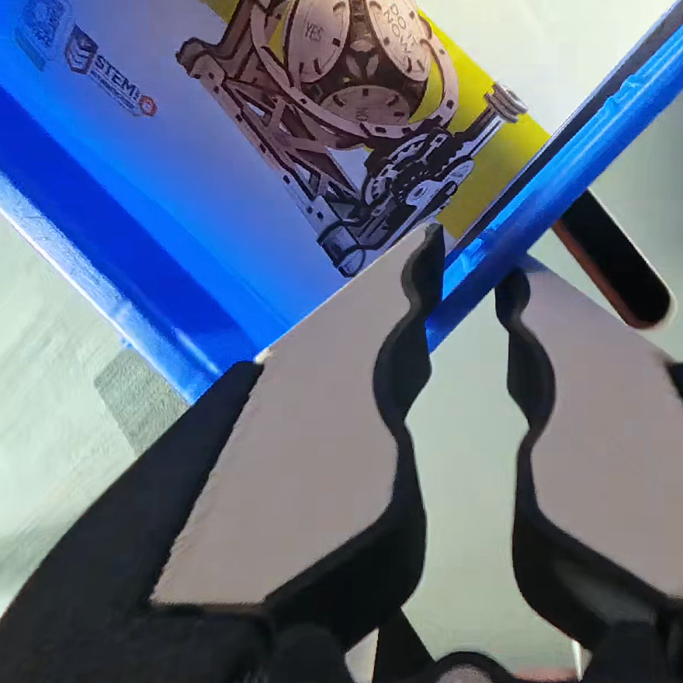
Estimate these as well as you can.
(1) Checking: how far is point <131, 494> from my camera right now?
A. 15.5 cm
B. 8.3 cm
C. 55.1 cm
D. 29.3 cm
Solution: B.
(2) For point <381, 596> and point <556, 320>, which is farther from the camera?
A. point <556, 320>
B. point <381, 596>
Solution: A.
(3) How far back from the lens is point <222, 21>?
A. 20.3 cm
B. 10.9 cm
C. 5.8 cm
Solution: A.
(4) Q: distance between point <306, 292> and point <532, 126>?
A. 5.0 cm
B. 9.8 cm
Solution: B.
(5) How far into the scene is point <306, 292>, counting from the camera?
A. 5.4 cm
B. 11.1 cm
C. 22.7 cm
D. 2.7 cm
Solution: C.
(6) Which one's further back, point <532, 126> or point <478, 584>?
A. point <478, 584>
B. point <532, 126>
Solution: A.
